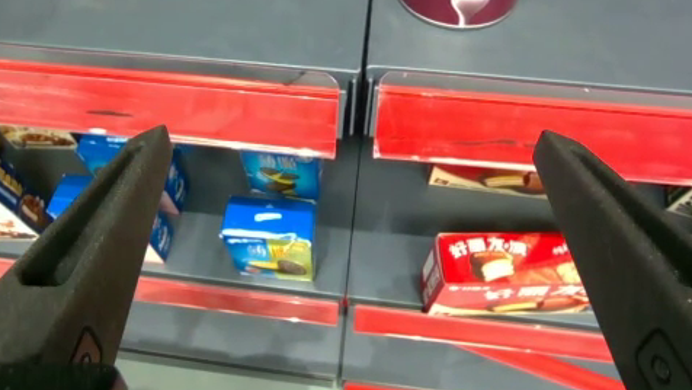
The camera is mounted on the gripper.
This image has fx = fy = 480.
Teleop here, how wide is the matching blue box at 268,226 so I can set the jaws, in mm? approximately 98mm
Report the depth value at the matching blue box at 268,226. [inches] approximately 20.3in
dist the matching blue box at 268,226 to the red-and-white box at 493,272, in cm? approximately 24.5cm
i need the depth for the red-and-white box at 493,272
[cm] approximately 50.7cm
